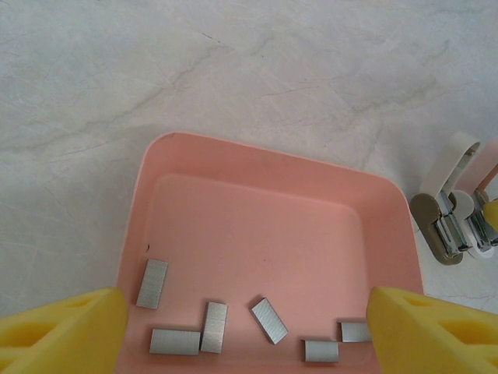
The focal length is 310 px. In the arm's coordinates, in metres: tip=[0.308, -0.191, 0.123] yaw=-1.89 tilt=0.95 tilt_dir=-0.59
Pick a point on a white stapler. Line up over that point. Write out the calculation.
White stapler: at (451, 168)
Where the gripper would land: (187, 319)
Gap right in the picture ≈ 0.188 m
Gap up in the picture ≈ 0.105 m
Picture right, in the arm's axes = (cos(yaw), sin(yaw)) = (cos(-1.89), sin(-1.89)) = (-0.314, -0.949)
Picture up, in the arm's axes = (-sin(yaw), cos(yaw)) = (0.949, -0.314)
Move = gap right × picture right + gap up × picture up = 0.188 × (-0.314, -0.949) + 0.105 × (0.949, -0.314) = (0.041, -0.211) m
Goal = tip + move = (0.308, -0.191) + (0.041, -0.211) = (0.349, -0.402) m
Length of the move = √(0.041² + (-0.211)²) = 0.215 m
Lined up before moving (within 0.02 m)? 0.215 ≥ 0.02, so no
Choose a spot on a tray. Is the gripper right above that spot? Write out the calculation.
Tray: at (257, 164)
Where the gripper would land: (187, 319)
Gap right in the picture ≈ 0.034 m
Gap up in the picture ≈ 0.092 m
Picture right, in the arm's axes = (cos(yaw), sin(yaw)) = (cos(-1.89), sin(-1.89)) = (-0.314, -0.949)
Picture up, in the arm's axes = (-sin(yaw), cos(yaw)) = (0.949, -0.314)
Move = gap right × picture right + gap up × picture up = 0.034 × (-0.314, -0.949) + 0.092 × (0.949, -0.314) = (0.077, -0.061) m
Goal = tip + move = (0.308, -0.191) + (0.077, -0.061) = (0.385, -0.252) m
Length of the move = √(0.077² + (-0.061)²) = 0.098 m
Lined up (within 0.02 m)? 0.098 ≥ 0.02, so no
